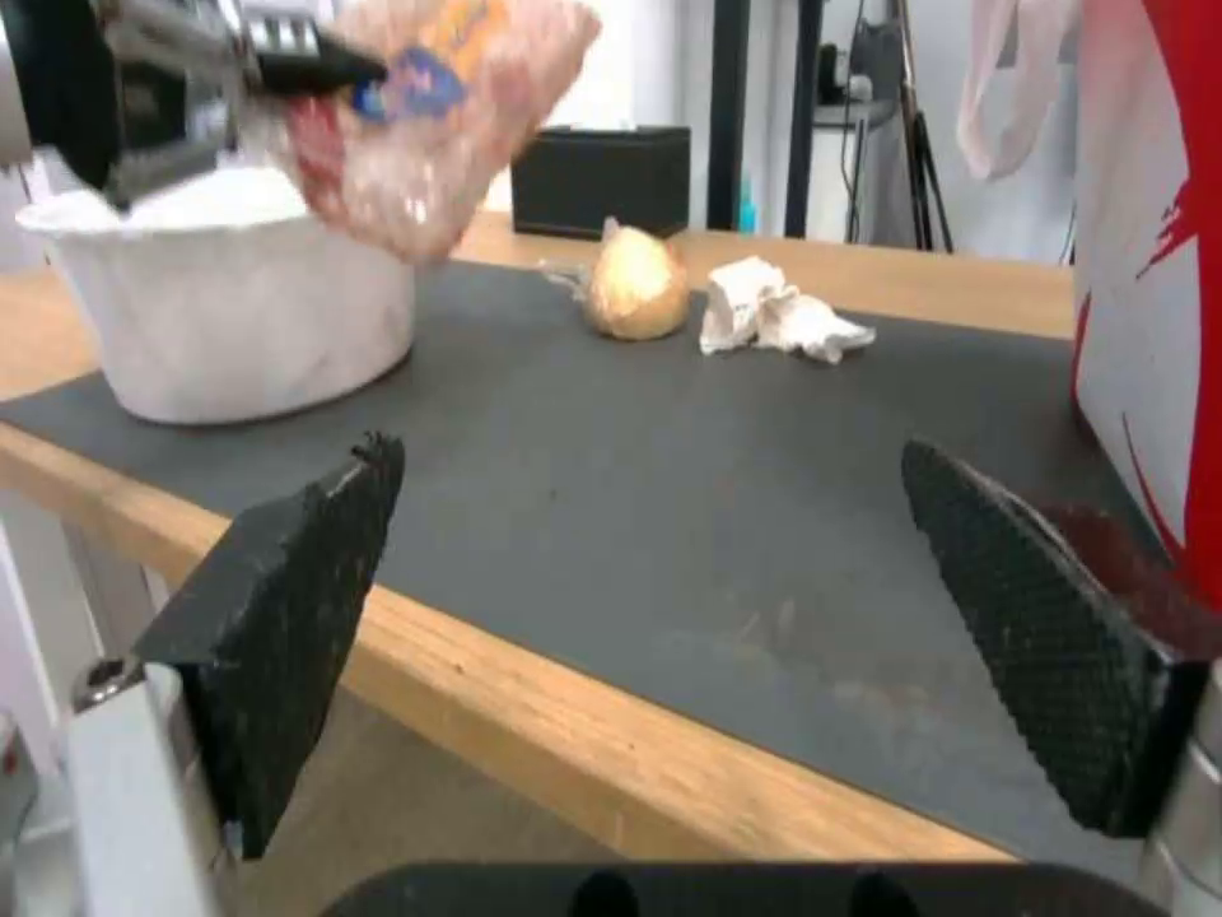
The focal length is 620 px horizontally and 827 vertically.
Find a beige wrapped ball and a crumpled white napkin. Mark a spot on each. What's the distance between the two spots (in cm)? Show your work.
Beige wrapped ball: pixel (633, 287), depth: about 45.7 cm
Crumpled white napkin: pixel (778, 313), depth: about 43.8 cm
Difference across the image: about 10.4 cm
Depth difference = 45.7 - 43.8 = 1.9 cm
Total distance = sqrt(difference across the image^2 + depth difference^2) = sqrt(10.4^2 + 1.9^2) = 10.6 cm
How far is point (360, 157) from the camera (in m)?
0.26
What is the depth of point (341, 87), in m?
0.27
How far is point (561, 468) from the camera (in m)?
0.33
